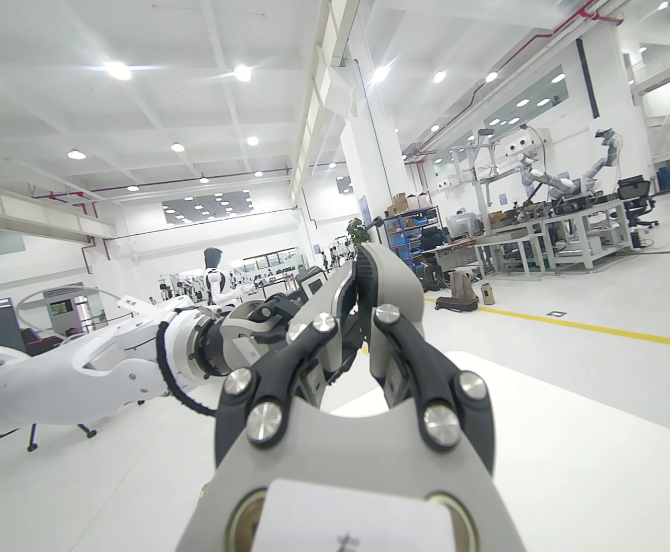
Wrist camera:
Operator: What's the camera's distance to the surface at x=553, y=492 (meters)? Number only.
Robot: 0.313
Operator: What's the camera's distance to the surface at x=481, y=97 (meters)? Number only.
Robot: 5.628
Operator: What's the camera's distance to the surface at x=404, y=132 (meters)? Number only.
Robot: 6.347
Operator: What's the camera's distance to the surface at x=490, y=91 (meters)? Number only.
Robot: 5.464
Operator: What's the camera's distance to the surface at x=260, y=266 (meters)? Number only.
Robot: 6.548
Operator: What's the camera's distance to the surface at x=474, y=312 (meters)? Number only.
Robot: 2.703
